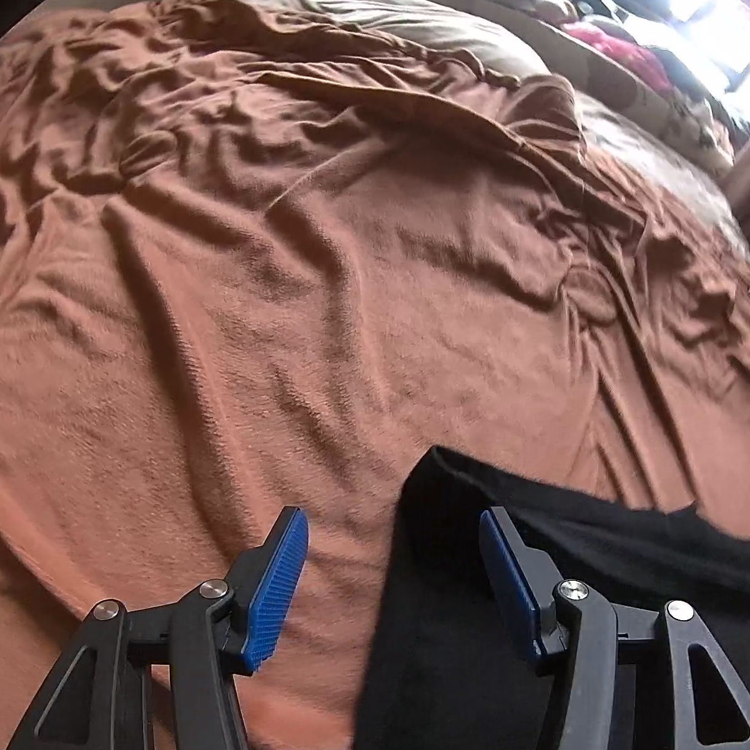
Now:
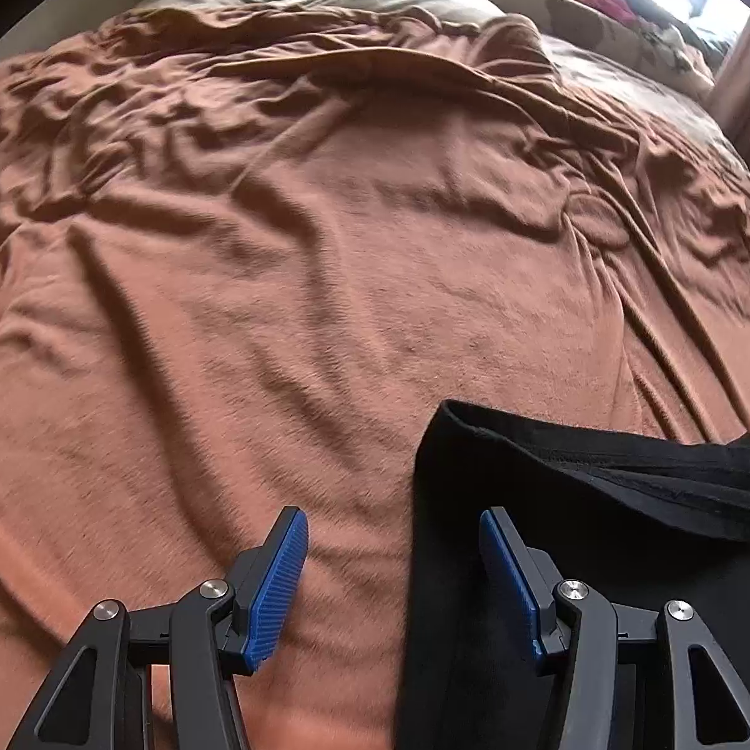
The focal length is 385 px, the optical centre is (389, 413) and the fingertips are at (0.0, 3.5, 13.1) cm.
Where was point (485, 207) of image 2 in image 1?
[492, 270]
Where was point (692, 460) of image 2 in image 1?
[635, 522]
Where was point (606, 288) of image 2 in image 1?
[586, 360]
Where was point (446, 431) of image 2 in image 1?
[430, 471]
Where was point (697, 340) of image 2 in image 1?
[662, 416]
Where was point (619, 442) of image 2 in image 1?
[572, 498]
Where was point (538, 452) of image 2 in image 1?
[502, 498]
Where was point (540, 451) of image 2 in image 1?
[504, 497]
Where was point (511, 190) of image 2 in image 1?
[518, 257]
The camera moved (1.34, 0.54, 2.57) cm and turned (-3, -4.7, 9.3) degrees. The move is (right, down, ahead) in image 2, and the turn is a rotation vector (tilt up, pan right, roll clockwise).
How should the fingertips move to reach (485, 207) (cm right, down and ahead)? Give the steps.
Match in image 1: (492, 270)
Lens distortion: too large to triangulate
Depth: about 21.0 cm
Right of the camera: about 6.0 cm
Down from the camera: about -12.9 cm
From the fingertips = (right, down, depth) - fingertips = (6.0, -12.9, 21.0) - (0.0, 3.5, 13.1) = (6.0, -16.4, 7.9) cm
Between the fingers? no
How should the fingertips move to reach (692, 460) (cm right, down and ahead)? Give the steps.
Match in image 1: (635, 522)
Lens distortion: too large to triangulate
Depth: about 14.7 cm
Right of the camera: about 15.1 cm
Down from the camera: about 2.3 cm
From the fingertips = (right, down, depth) - fingertips = (15.1, 2.3, 14.7) - (0.0, 3.5, 13.1) = (15.1, -1.2, 1.6) cm
Between the fingers? no
